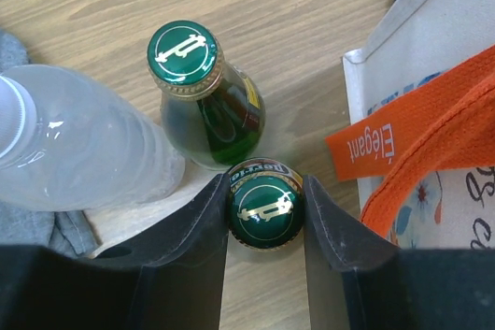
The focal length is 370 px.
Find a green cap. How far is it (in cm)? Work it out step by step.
Position in the image: (185, 58)
Endpoints: (167, 23), (203, 95)
Size in the image = sqrt((203 - 167)**2 + (95 - 23)**2) = 80 px
Actual size ~ 2.9 cm
Depth = focal length * actual size / size in the image = 370 * 2.9 / 80 = 13.4 cm
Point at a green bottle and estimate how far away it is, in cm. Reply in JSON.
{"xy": [212, 109], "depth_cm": 17.3}
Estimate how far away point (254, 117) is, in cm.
21.5
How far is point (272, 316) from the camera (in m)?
0.031
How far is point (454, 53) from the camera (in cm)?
16.8
